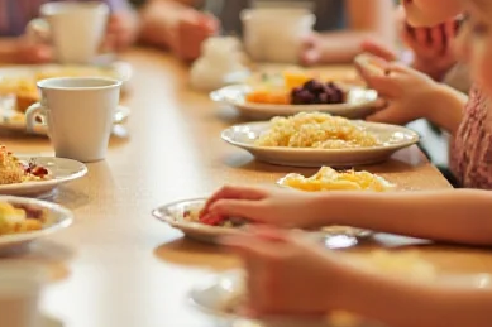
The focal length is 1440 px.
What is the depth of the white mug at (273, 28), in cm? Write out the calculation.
Opposite edges: (241, 21), (315, 21)
Actual size ≈ 13.3 cm
Apparent size = 315 − 241 = 74 px
Depth = focal length × actual size ÷ apparent size = 1440 × 13.3 ÷ 74 = 258.8 cm
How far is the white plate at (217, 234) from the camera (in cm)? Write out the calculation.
Opposite edges: (155, 208), (346, 248)
Actual size ≈ 17.5 cm
Apparent size = √((346 − 155)² + (248 − 208)²) = 195 px
Depth = focal length × actual size ÷ apparent size = 1440 × 17.5 ÷ 195 = 129.2 cm
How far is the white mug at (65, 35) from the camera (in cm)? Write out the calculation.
Opposite edges: (29, 28), (106, 28)
Actual size ≈ 13.9 cm
Apparent size = 106 − 29 = 77 px
Depth = focal length × actual size ÷ apparent size = 1440 × 13.9 ÷ 77 = 259.9 cm
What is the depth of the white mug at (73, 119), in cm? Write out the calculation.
Opposite edges: (25, 119), (114, 119)
Actual size ≈ 10.5 cm
Apparent size = 114 − 25 = 89 px
Depth = focal length × actual size ÷ apparent size = 1440 × 10.5 ÷ 89 = 169.9 cm
